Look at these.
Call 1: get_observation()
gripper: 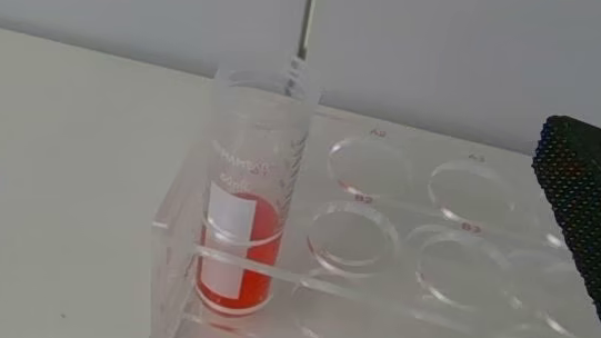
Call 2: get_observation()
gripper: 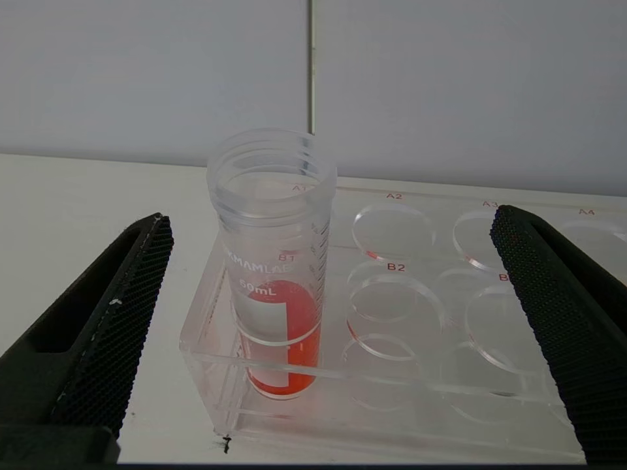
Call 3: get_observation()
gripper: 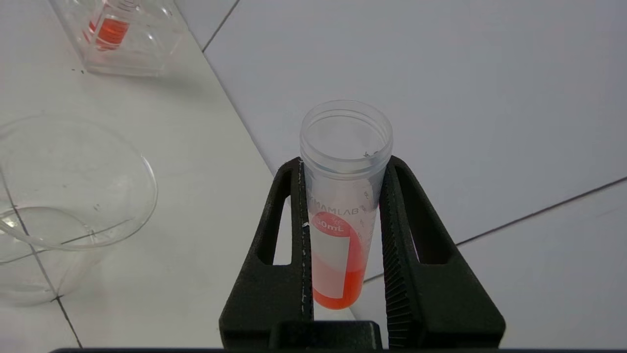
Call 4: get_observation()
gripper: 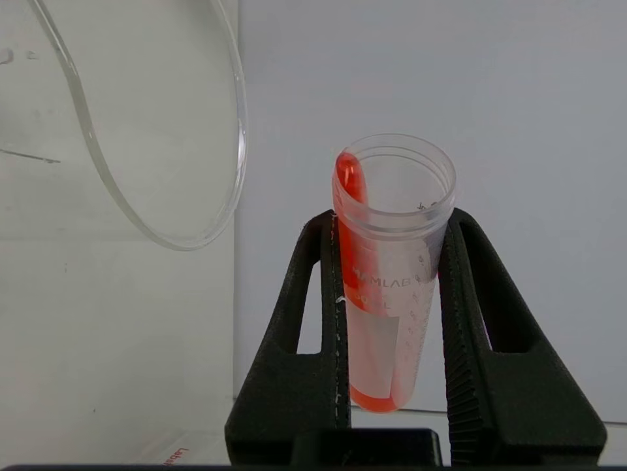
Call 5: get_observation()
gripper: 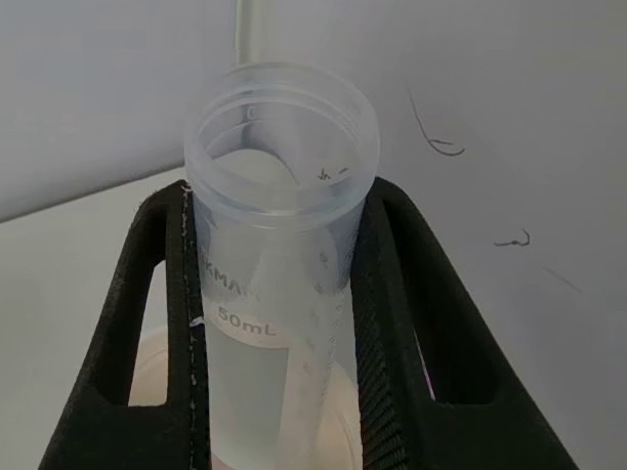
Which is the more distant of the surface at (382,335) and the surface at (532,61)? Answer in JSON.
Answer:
{"answer": "surface at (532,61)"}
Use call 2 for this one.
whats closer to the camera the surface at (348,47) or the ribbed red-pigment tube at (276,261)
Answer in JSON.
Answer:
{"answer": "ribbed red-pigment tube at (276,261)"}
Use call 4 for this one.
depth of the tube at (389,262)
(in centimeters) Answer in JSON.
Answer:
{"answer_cm": 8.9}
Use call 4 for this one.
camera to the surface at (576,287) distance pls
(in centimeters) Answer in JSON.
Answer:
{"answer_cm": 32.6}
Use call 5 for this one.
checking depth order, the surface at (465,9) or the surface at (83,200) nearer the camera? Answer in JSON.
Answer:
{"answer": "surface at (465,9)"}
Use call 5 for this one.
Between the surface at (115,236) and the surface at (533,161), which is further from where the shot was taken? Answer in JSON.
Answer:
{"answer": "surface at (115,236)"}
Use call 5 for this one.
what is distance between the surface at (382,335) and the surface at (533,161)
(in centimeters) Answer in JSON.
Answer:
{"answer_cm": 8.6}
